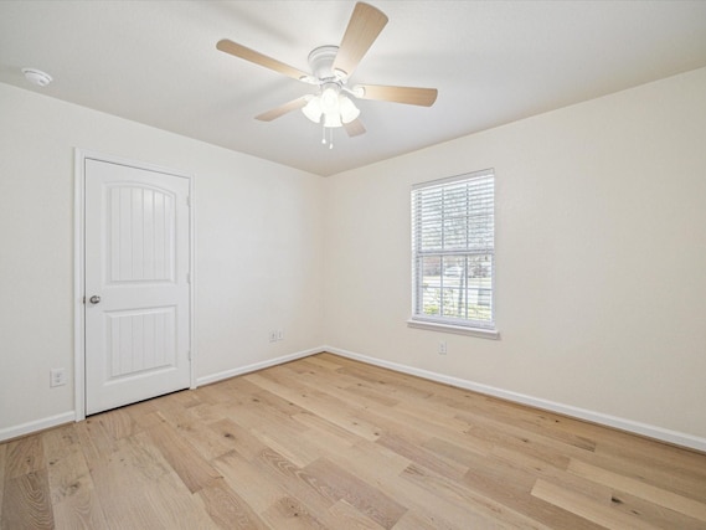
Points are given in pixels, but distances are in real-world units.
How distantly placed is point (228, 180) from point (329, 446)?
2802mm

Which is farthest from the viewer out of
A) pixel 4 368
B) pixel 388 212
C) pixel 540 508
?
pixel 388 212

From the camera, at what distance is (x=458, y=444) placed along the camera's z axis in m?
2.07

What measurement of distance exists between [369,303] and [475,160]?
2007 mm

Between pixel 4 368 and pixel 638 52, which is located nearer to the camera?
pixel 638 52

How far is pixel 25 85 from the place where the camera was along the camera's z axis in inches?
86.7

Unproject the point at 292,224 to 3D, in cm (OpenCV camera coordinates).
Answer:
(-79, -53, 403)

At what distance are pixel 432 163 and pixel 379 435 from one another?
262 centimetres

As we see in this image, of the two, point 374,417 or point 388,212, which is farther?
point 388,212

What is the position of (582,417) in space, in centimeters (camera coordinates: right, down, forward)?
(178, 118, 235)

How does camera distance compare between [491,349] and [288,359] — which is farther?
[288,359]

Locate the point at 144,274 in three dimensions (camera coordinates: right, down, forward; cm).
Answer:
(-190, 9, 283)

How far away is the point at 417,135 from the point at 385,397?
2.52 meters

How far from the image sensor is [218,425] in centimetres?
237

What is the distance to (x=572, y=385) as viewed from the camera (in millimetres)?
2409

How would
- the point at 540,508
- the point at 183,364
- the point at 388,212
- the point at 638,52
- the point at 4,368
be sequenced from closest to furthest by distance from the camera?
the point at 540,508, the point at 638,52, the point at 4,368, the point at 183,364, the point at 388,212

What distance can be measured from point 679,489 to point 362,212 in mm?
3393

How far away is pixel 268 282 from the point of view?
3777mm

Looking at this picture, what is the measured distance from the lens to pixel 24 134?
7.40 feet

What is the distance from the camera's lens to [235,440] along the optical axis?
2.16 m

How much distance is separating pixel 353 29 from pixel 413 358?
3.01m

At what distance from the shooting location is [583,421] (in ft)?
7.67

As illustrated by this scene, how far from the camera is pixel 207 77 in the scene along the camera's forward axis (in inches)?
82.3
